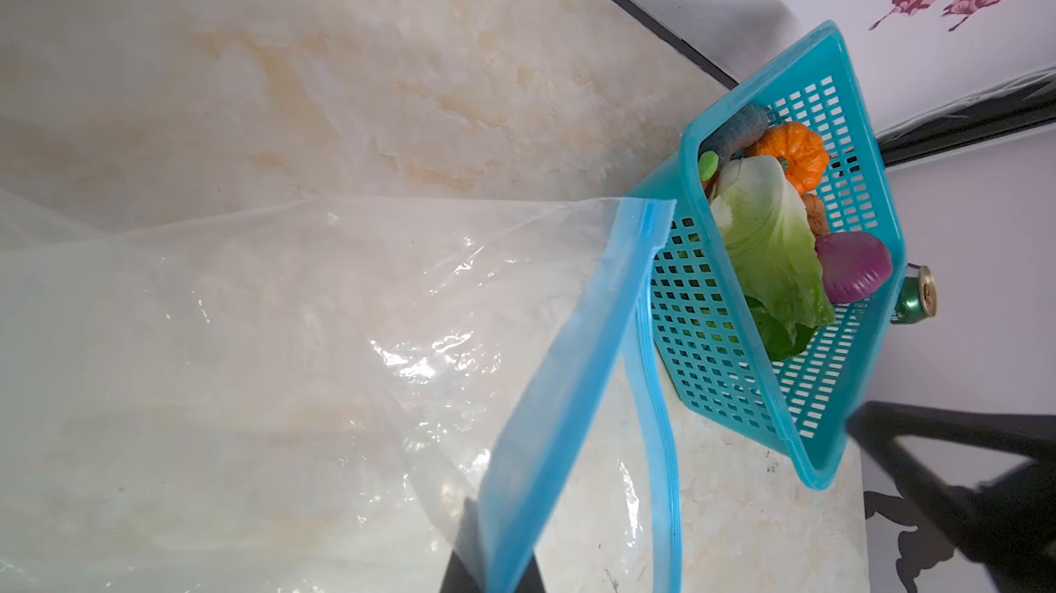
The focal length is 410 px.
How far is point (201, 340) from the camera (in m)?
0.195
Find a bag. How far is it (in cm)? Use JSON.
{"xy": [207, 417], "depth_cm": 19.3}
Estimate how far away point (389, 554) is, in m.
0.232
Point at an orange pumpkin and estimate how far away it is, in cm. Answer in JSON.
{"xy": [790, 141], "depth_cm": 42.1}
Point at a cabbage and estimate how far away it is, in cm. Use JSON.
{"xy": [758, 207], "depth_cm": 34.7}
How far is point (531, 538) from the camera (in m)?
0.078
